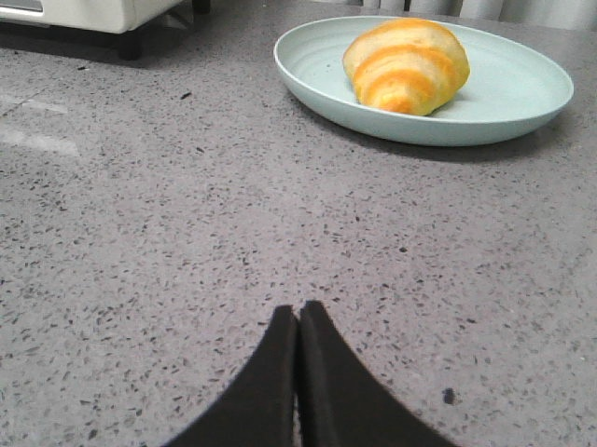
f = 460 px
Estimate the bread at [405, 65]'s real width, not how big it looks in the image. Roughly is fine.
7 cm
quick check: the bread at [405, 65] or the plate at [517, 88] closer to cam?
the bread
